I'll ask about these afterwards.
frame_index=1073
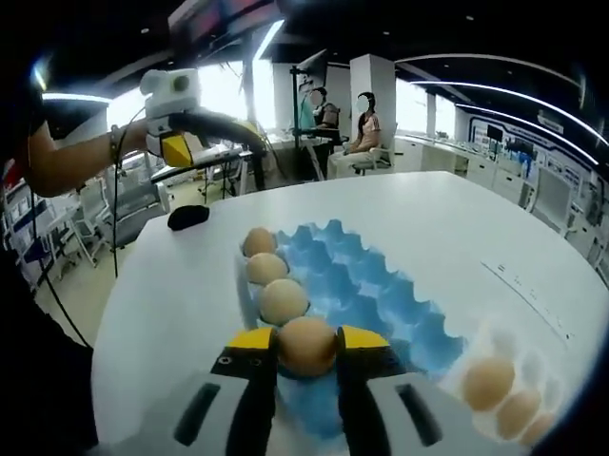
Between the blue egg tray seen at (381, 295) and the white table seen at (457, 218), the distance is thirty-three centimetres.
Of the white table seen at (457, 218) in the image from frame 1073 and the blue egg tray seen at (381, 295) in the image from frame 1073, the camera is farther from the white table.
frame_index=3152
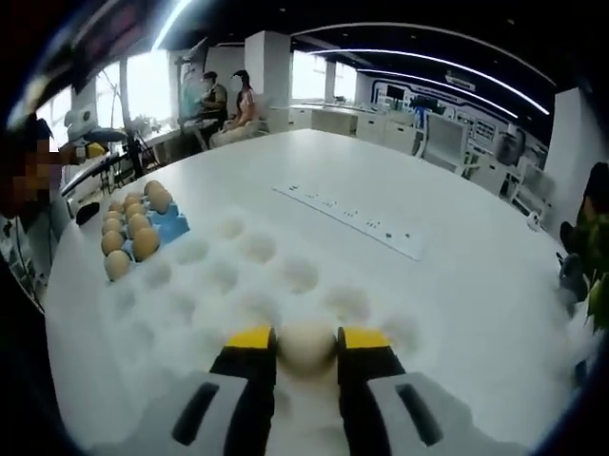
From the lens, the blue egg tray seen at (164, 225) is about twenty-three centimetres away.
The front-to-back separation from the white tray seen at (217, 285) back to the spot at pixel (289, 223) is thirteen centimetres.
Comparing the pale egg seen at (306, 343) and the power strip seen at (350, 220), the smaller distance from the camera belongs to the pale egg.
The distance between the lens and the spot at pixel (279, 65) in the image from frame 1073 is three hundred twenty centimetres.
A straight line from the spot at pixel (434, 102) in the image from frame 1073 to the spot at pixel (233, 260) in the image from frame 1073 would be seven hundred ten centimetres long.
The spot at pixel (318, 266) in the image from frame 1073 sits twenty-one centimetres from the camera.
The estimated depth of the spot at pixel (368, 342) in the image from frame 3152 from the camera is eight centimetres.
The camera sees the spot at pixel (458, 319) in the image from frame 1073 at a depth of sixteen centimetres.
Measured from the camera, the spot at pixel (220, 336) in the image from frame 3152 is thirteen centimetres away.
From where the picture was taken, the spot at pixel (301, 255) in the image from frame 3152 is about twenty centimetres away.
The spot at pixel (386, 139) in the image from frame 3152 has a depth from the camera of two hundred nine centimetres.
